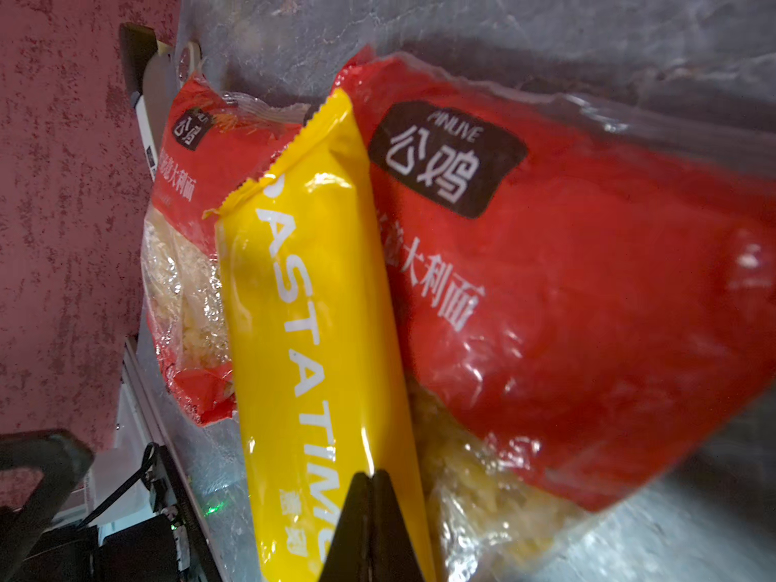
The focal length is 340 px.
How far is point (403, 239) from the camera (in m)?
0.107
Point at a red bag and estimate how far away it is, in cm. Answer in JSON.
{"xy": [227, 136], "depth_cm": 19.9}
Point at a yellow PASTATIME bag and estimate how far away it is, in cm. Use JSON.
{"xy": [326, 425], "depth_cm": 10.7}
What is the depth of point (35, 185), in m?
0.398
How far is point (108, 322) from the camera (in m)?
0.511
